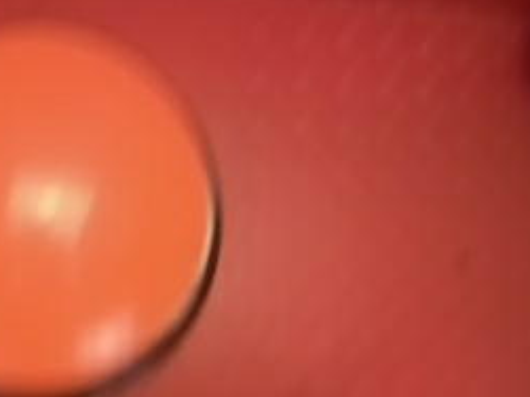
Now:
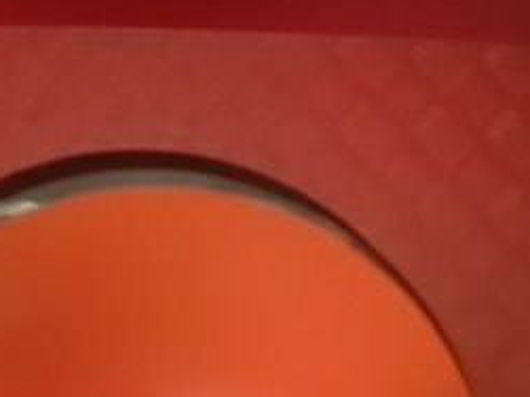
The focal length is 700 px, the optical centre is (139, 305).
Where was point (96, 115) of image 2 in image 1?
[19, 17]
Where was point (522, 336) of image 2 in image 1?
[271, 160]
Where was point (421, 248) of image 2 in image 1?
[210, 104]
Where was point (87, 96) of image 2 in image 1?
[15, 6]
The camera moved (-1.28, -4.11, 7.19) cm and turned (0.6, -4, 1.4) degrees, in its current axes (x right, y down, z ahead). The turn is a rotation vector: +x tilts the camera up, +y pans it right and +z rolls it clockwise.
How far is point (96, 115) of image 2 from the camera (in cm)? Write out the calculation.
In image 1: (19, 17)
Lens distortion: small
Without the rotation = (19, 17) rotated by (-0.6, 4, -1.4) degrees = (62, 31)
Disparity in y = 31 - 115 = -84 px
Pixels from centre = 31 - 305 = -274 px
Depth = (focal length * move down - pixels from centre * move ahead) / disparity = (700 * (-4.11) - (-274) * 7.19) / (-84) = (-2877 - (-1970.06)) / (-84) = -906.94 / (-84) = 10.8 cm
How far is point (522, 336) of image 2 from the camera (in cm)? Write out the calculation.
In image 1: (271, 160)
Lens distortion: too large to triangulate
Depth: about 10.4 cm
